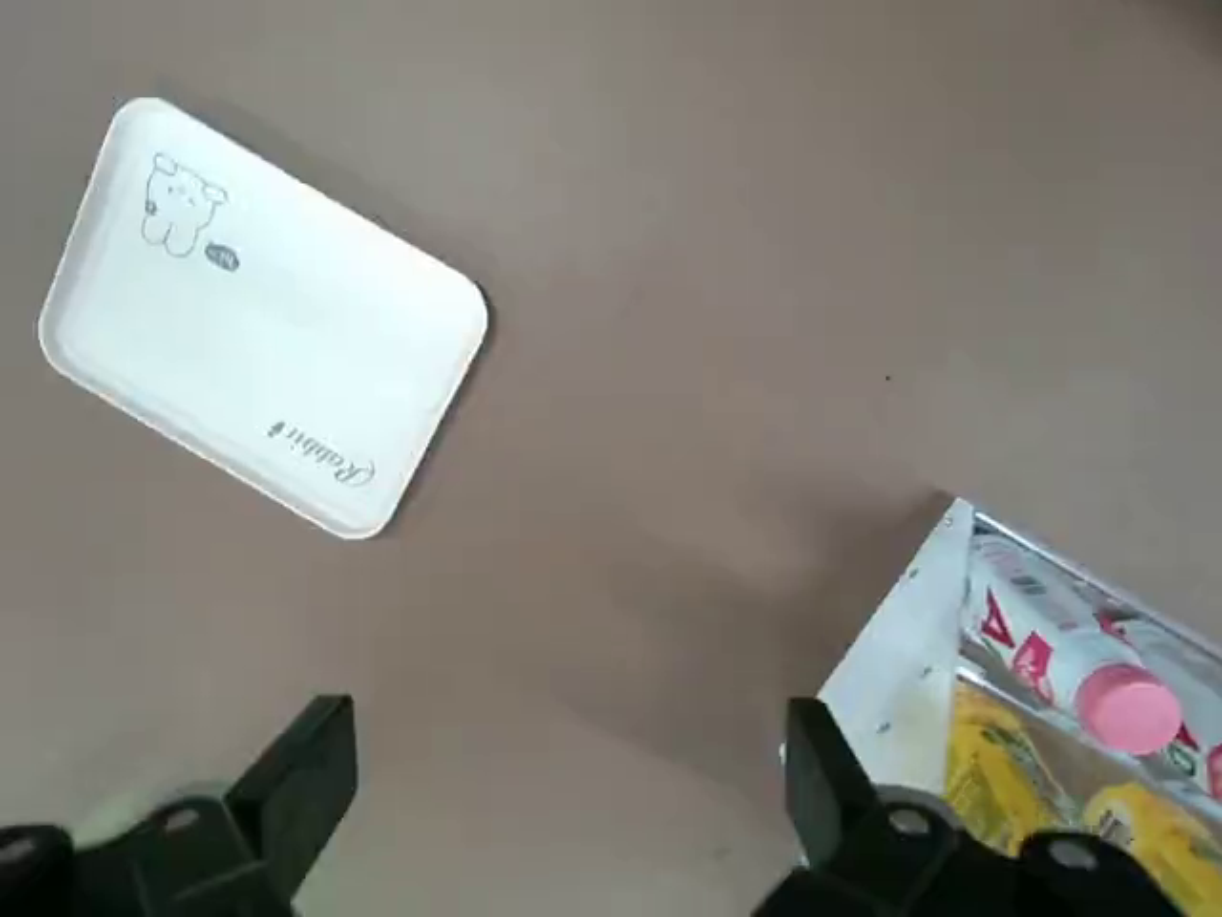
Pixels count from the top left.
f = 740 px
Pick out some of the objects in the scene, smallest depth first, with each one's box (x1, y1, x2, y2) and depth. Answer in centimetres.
- white bottle pink cap: [1075, 663, 1182, 755]; 34.3 cm
- yellow package: [945, 682, 1077, 856]; 36.2 cm
- yellow package: [1083, 783, 1222, 917]; 41.6 cm
- white rectangular tray: [38, 99, 487, 539]; 55.2 cm

